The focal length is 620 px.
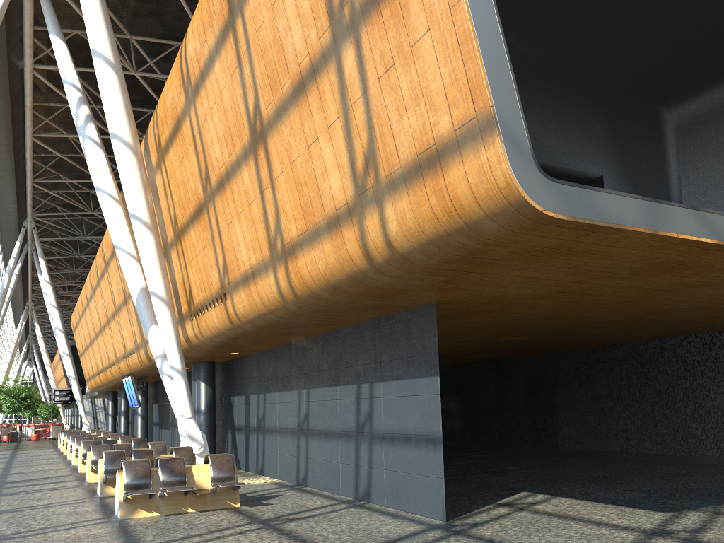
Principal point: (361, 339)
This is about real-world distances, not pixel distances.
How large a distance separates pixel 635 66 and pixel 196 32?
924 centimetres

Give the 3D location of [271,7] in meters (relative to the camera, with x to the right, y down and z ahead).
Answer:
(-1.07, -3.94, 7.39)

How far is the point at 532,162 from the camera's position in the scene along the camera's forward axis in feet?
16.1

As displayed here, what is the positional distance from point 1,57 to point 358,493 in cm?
2079

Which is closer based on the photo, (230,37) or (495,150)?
(495,150)

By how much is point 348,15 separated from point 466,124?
204cm

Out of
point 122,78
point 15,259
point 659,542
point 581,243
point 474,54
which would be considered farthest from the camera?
point 15,259

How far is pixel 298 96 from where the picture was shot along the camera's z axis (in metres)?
7.33

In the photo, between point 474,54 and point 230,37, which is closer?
point 474,54

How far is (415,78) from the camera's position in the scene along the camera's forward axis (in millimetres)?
5449

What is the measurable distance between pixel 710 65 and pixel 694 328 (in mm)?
5759

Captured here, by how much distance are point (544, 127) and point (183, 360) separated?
377 inches

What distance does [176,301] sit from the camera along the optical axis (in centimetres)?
1467

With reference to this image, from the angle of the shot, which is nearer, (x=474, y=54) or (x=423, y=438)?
(x=474, y=54)

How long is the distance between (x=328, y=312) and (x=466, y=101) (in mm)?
4927

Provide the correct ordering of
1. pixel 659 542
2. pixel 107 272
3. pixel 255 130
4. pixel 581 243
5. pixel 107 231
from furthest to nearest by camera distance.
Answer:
pixel 107 272 > pixel 107 231 > pixel 255 130 > pixel 659 542 > pixel 581 243

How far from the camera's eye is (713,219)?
593 cm

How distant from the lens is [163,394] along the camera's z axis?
2666 cm

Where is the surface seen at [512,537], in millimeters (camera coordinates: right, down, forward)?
(1785, 2348, 7373)

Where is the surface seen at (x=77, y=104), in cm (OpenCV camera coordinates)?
(-765, -631, 1675)

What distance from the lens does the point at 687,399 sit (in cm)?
1672

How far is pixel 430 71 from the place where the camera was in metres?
5.26

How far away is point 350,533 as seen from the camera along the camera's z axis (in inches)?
312
